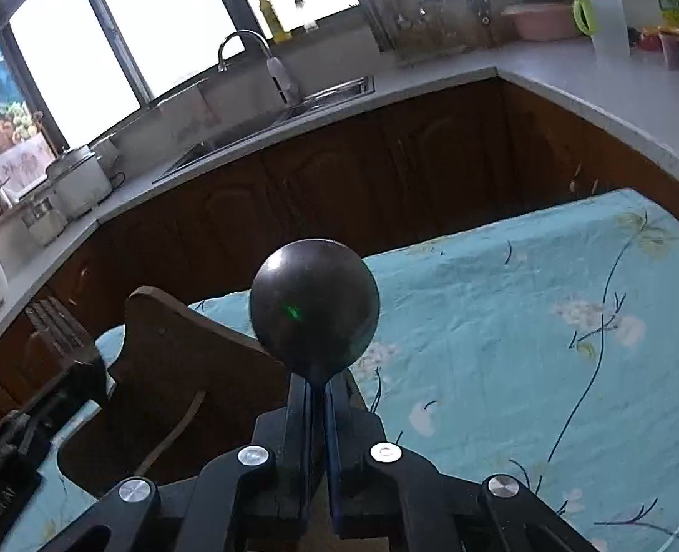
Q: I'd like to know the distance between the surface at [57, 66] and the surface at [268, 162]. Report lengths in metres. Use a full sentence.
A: The vector from the surface at [57, 66] to the surface at [268, 162] has a length of 1.652 m.
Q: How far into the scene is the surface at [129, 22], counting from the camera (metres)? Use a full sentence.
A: The distance from the camera to the surface at [129, 22] is 1.400 m.
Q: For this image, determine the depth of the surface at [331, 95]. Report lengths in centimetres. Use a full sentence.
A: Looking through the camera, the surface at [331, 95] is about 121.9 cm away.
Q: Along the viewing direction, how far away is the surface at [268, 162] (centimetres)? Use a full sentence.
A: The camera sees the surface at [268, 162] at a depth of 107.8 cm.
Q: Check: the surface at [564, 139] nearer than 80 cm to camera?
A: Yes.
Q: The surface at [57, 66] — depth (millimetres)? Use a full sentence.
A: Measured from the camera, the surface at [57, 66] is 1481 mm away.
